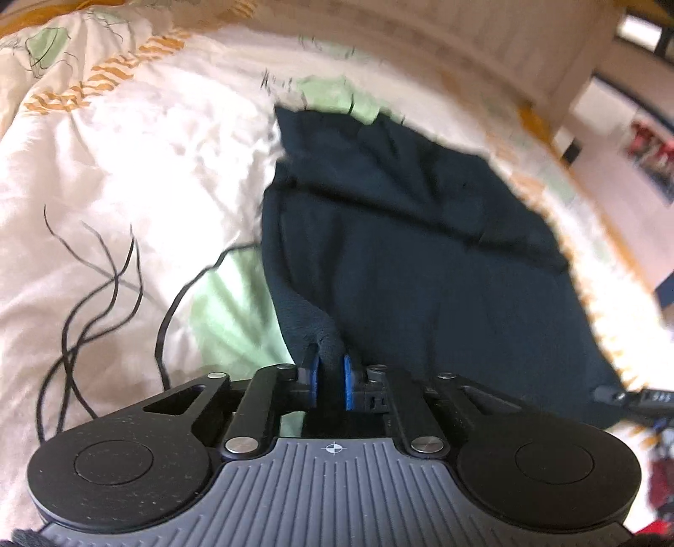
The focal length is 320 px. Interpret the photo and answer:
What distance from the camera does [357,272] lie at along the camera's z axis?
0.760 feet

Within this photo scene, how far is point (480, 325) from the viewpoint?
244 millimetres

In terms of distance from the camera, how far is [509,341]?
24.4 centimetres

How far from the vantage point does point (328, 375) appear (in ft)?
0.420

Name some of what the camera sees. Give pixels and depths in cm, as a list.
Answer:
- wooden bed rail (526, 55): 93.3 cm
- dark navy zip hoodie (413, 253): 26.8 cm
- bed cover (126, 189): 19.8 cm

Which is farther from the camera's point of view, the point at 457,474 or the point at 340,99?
the point at 340,99

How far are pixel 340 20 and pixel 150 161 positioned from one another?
1162 mm

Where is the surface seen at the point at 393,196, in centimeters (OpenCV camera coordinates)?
(5.8, -8.5, 29.7)

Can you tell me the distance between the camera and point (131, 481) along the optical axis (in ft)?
0.139

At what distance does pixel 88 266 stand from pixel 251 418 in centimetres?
12.6

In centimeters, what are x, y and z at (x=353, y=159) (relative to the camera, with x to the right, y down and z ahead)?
(2.1, -13.3, 32.1)

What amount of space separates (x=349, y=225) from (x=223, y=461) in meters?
0.225

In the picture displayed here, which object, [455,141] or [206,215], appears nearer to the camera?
[206,215]

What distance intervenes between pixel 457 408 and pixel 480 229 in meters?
0.286

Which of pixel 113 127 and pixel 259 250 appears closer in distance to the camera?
pixel 259 250

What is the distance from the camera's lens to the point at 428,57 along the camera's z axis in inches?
39.63

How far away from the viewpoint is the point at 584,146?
90.2cm

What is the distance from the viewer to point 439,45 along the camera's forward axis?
3.223 feet
